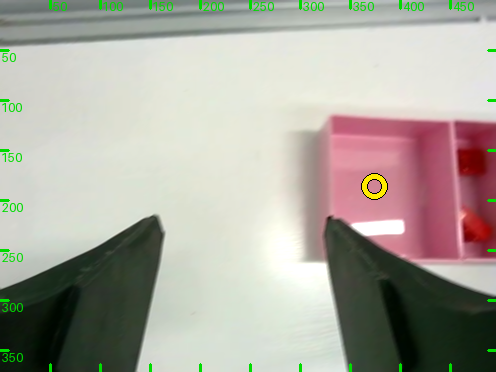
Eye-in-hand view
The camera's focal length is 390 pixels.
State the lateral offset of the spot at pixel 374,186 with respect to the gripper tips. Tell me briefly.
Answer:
From here, 6.3 inches right.
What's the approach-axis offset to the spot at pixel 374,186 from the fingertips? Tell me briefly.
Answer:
Around 9.2 inches forward.
